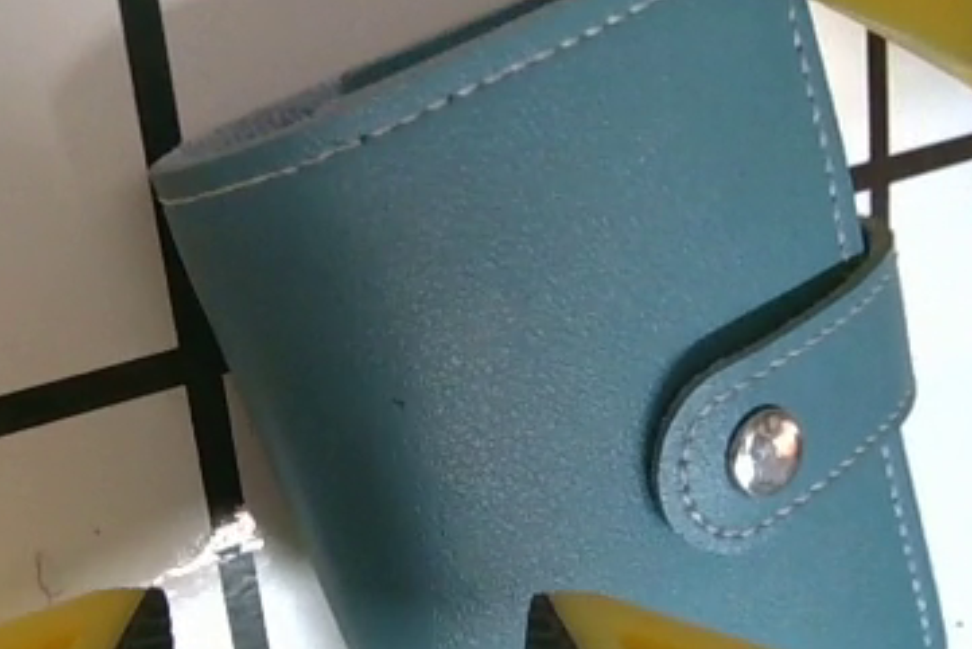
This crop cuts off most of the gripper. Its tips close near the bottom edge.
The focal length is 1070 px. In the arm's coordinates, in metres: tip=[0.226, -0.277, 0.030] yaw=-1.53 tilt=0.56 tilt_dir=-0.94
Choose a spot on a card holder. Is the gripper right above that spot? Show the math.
Card holder: pixel (556, 300)
Going straight down, the gripper lands at: (250, 540)
Offset right in the picture ≈ 0.023 m
Offset up in the picture ≈ 0.028 m
Picture right, in the arm's axes = (cos(yaw), sin(yaw)) = (cos(-1.53), sin(-1.53)) = (0.041, -0.999)
Picture up, in the arm's axes = (-sin(yaw), cos(yaw)) = (0.999, 0.041)
Move = offset right * picture right + offset up * picture up = 0.023 * (0.041, -0.999) + 0.028 * (0.999, 0.041) = (0.029, -0.022) m
New position = tip + move = (0.226, -0.277) + (0.029, -0.022) = (0.255, -0.299) m
Length of the move = sqrt(0.029^2 + (-0.022)^2) = 0.036 m
Lined up (within 0.02 m)? 0.036 >= 0.02, so no
